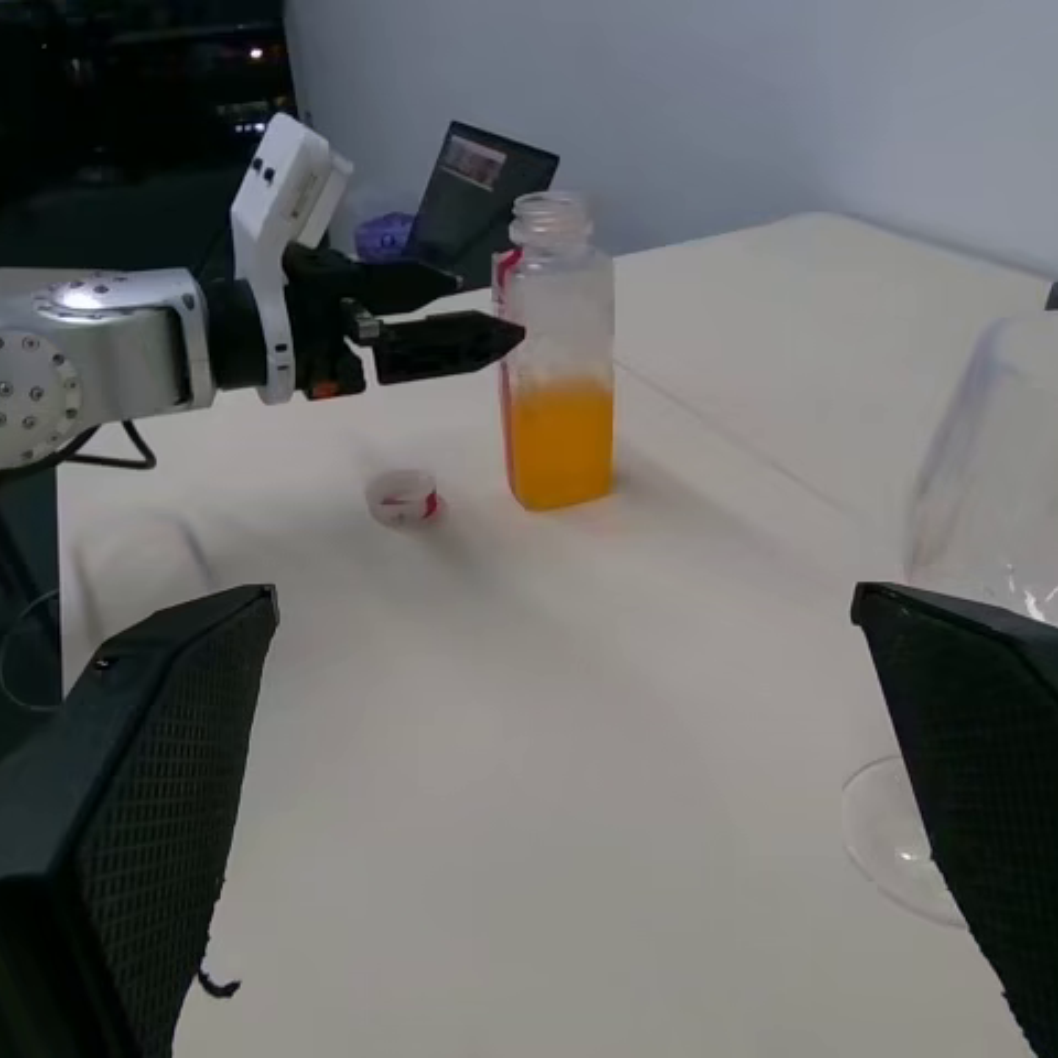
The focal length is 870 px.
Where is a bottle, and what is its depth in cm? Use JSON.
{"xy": [556, 292], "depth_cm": 40.1}
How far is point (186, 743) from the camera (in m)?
0.073
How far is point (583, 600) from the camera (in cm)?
41.1
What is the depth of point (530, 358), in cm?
41.9
